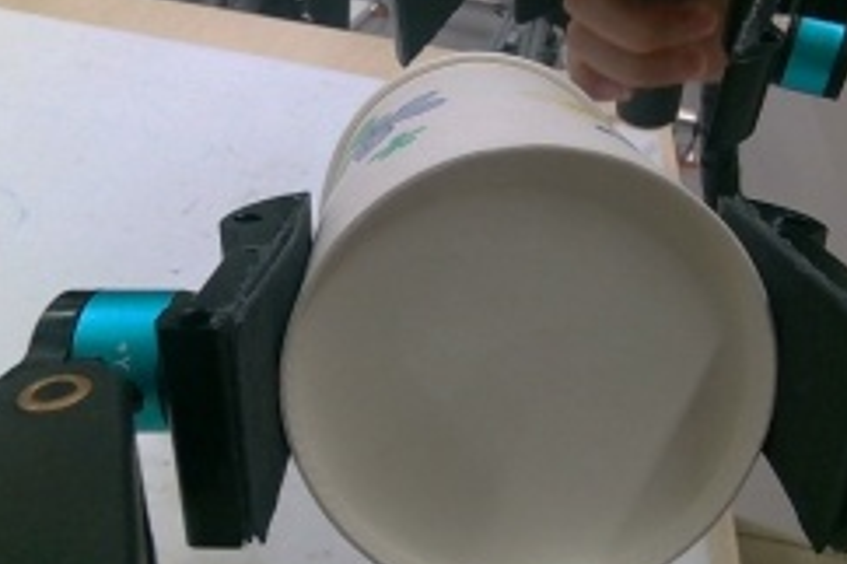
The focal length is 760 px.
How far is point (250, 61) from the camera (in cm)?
51.1
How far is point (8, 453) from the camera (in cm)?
6.0
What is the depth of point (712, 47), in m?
0.246
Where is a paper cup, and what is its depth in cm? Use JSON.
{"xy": [530, 376], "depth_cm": 8.1}
